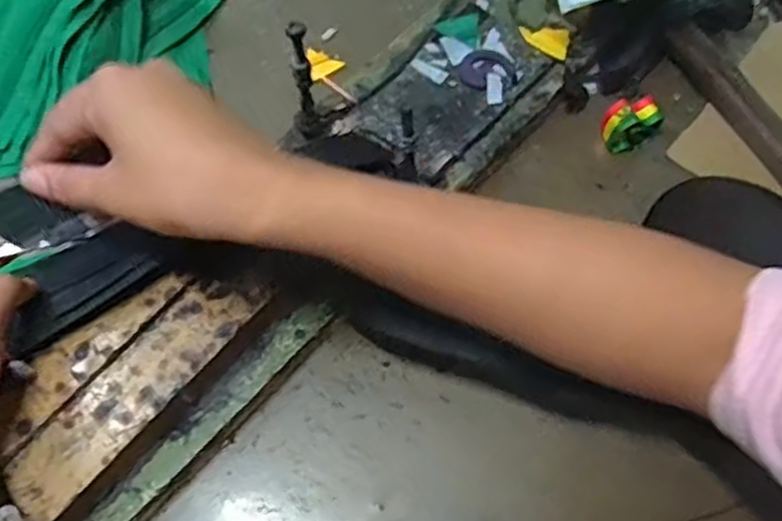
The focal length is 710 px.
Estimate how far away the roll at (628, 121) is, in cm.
46.1
